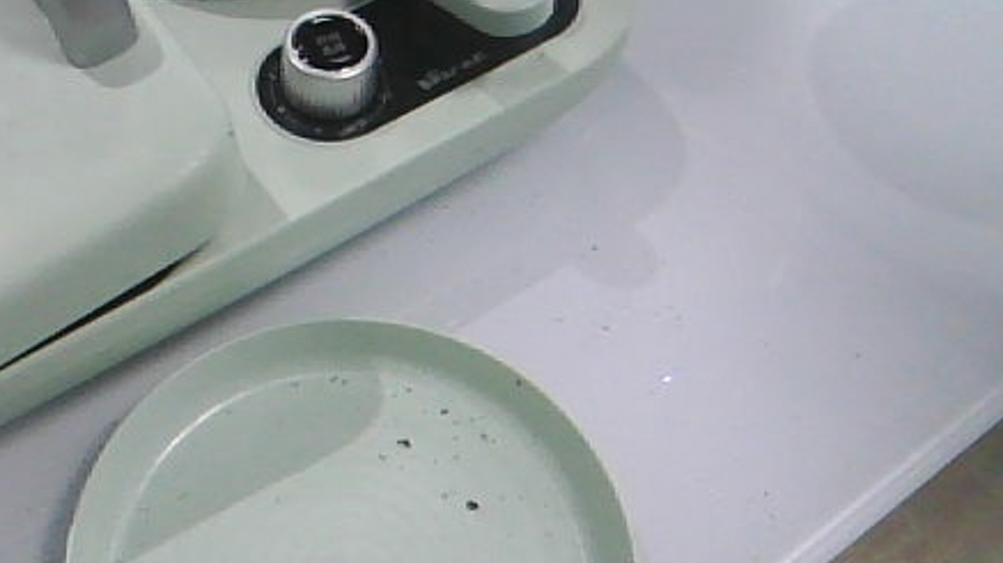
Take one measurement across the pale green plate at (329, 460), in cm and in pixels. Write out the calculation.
Physical size ≈ 18.4 cm
Edge pixels: (80, 498), (632, 556)
Apparent size = √((632 - 80)² + (556 - 498)²) = 555 px
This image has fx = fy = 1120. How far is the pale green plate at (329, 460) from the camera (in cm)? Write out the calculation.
Depth = focal length · physical size / apparent size = 1120 · 18.4 / 555 = 37.1 cm
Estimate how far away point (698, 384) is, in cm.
42.3
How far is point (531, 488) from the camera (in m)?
0.40
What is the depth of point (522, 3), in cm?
36.7
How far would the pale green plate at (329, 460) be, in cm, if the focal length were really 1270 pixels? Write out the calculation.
Depth = focal length · physical size / apparent size = 1270 · 18.4 / 555 = 42.1 cm
